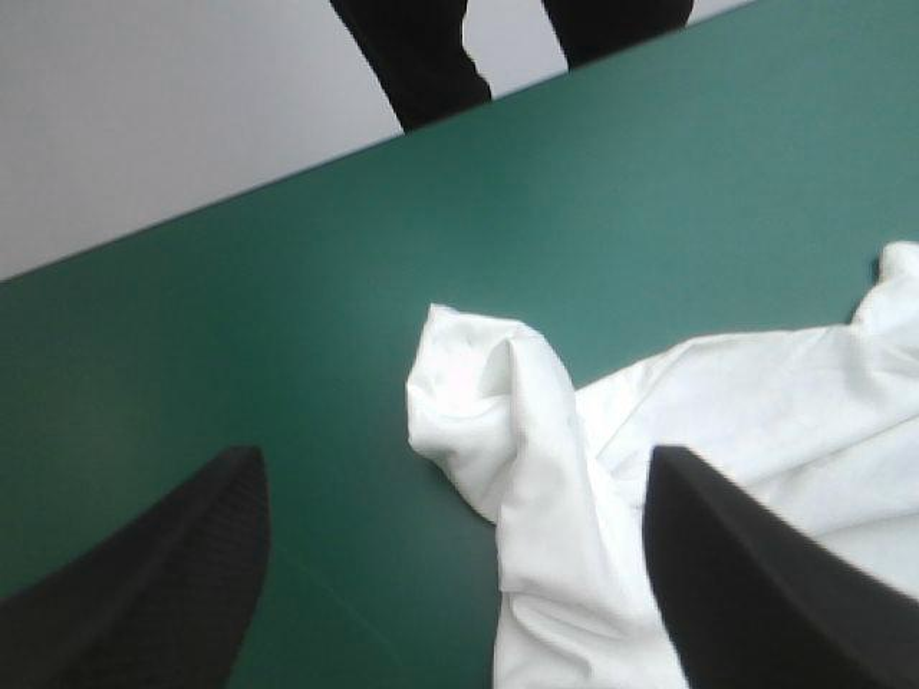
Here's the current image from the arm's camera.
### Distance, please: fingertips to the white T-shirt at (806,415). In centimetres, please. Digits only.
32.7

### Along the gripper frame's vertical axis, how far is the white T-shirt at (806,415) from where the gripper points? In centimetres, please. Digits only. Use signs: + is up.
-11.9

